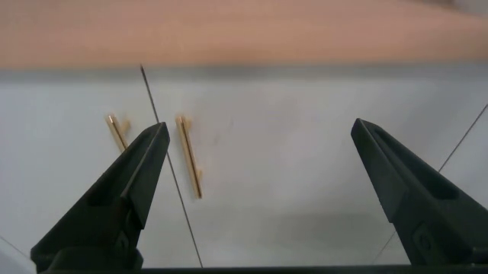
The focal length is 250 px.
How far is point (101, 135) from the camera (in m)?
0.311
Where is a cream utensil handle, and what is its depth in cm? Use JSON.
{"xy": [119, 129], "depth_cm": 29.9}
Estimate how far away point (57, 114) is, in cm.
28.5
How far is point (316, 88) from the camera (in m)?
0.273
